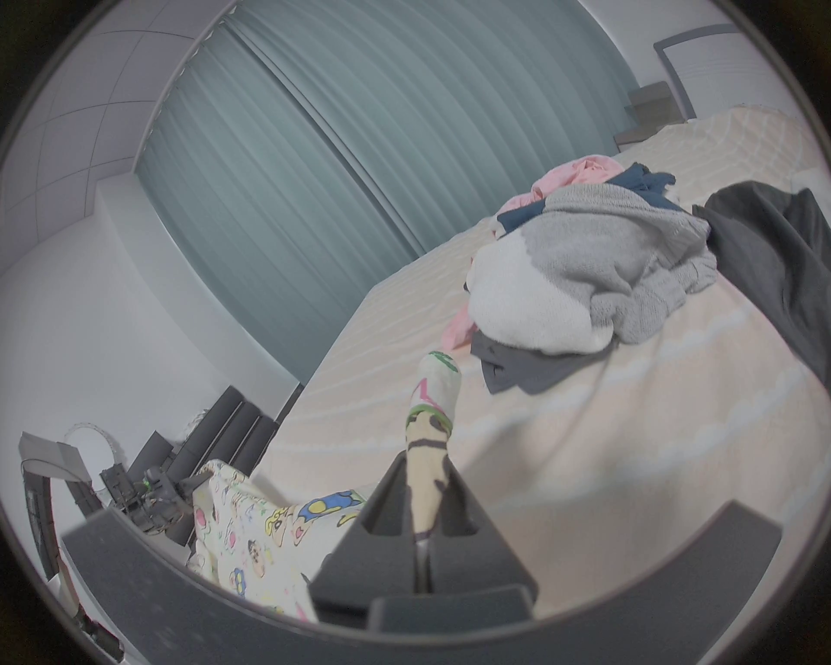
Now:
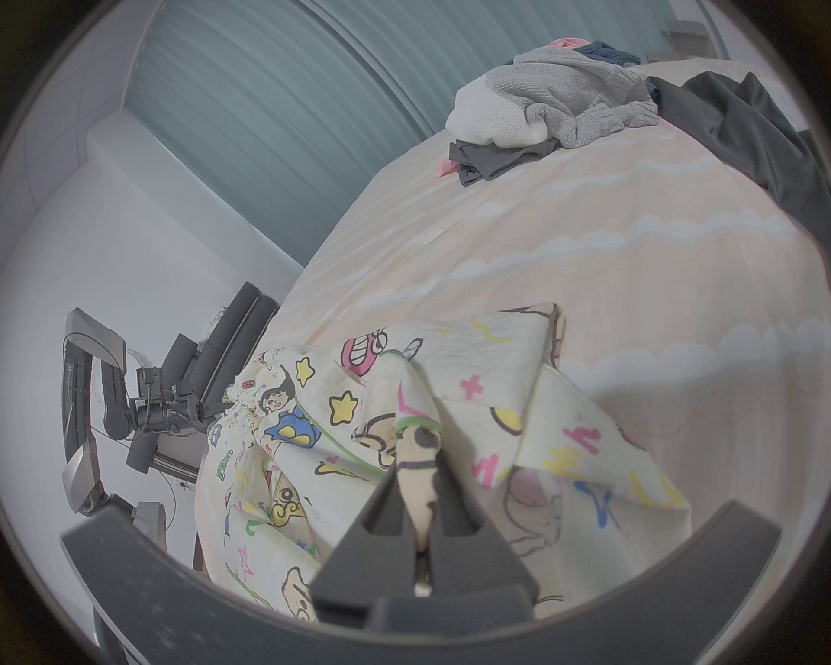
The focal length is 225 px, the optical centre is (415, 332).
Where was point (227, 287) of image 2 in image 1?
[211, 387]
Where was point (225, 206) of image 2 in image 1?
[217, 303]
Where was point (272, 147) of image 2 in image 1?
[268, 254]
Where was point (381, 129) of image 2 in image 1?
[374, 246]
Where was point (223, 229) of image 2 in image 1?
[213, 327]
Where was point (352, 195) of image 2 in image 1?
[344, 309]
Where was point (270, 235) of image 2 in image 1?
[260, 339]
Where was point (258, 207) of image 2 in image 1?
[250, 310]
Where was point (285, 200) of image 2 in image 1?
[277, 307]
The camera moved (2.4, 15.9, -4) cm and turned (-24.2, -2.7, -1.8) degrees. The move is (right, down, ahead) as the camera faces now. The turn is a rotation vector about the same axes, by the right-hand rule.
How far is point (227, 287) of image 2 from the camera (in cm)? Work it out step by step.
In image 1: (211, 387)
Lens distortion: too large to triangulate
Estimated depth ≈ 150.6 cm
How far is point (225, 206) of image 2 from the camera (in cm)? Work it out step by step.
In image 1: (217, 303)
Lens distortion: too large to triangulate
Estimated depth ≈ 140.5 cm
